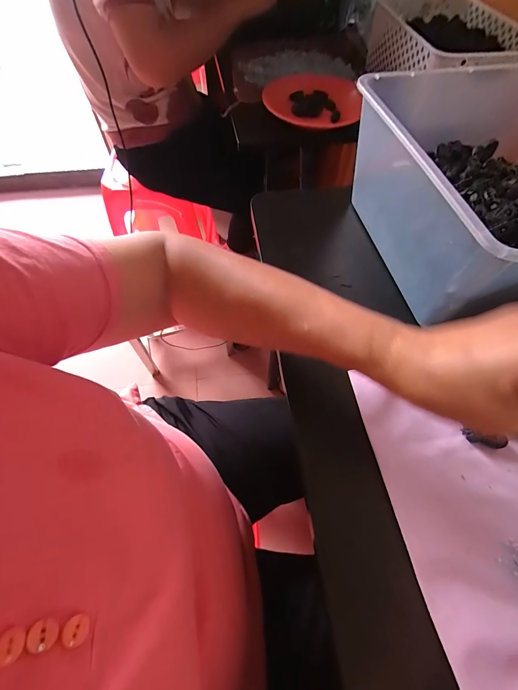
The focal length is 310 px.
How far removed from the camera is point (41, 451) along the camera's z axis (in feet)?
0.566

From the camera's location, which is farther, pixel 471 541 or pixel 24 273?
pixel 471 541

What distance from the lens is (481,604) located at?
0.230 meters

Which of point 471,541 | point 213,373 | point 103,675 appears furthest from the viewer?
point 213,373

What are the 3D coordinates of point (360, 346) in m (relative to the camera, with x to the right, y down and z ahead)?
(0.071, 0.001, 0.216)

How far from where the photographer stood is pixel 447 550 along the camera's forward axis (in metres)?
0.251

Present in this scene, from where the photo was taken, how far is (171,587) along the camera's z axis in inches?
7.16

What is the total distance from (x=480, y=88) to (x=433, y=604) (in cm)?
73.8

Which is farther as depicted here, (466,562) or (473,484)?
(473,484)

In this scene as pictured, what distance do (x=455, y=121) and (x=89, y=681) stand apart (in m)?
0.851

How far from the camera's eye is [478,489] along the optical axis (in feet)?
0.891

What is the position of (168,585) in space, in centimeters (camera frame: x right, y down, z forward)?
(-5.3, 14.0, 18.1)

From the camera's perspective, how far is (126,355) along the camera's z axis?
1061mm

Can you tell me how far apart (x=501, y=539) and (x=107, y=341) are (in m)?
0.376

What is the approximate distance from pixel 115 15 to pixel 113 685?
2.932ft

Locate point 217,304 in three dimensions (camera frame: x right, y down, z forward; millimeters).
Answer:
(-38, -36, 280)

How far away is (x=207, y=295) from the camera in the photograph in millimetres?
276

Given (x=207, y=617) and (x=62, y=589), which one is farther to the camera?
(x=207, y=617)

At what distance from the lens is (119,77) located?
2.429 feet

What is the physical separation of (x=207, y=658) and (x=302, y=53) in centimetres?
101.2

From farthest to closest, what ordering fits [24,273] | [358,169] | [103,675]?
[358,169] > [24,273] > [103,675]

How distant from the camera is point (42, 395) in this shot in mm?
181

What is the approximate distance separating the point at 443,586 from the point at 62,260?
0.363 metres
